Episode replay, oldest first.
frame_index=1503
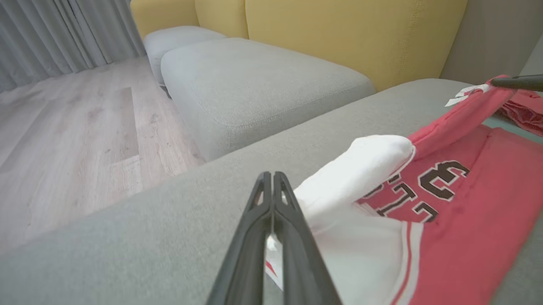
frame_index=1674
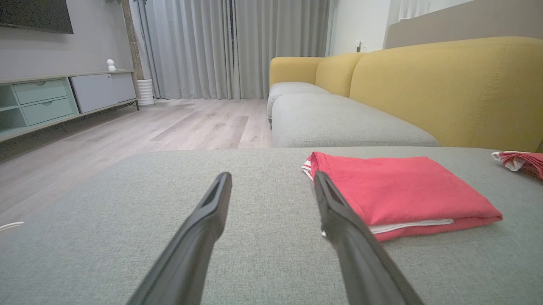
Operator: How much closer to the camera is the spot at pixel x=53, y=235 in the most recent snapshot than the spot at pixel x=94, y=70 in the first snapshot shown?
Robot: 86.0 inches
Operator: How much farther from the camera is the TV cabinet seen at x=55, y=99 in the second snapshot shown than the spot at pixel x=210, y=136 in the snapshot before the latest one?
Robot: 39.3 inches
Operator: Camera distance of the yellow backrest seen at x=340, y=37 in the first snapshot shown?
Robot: About 30.3 inches
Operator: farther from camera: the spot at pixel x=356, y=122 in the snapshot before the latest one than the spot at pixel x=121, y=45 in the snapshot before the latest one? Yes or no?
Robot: No
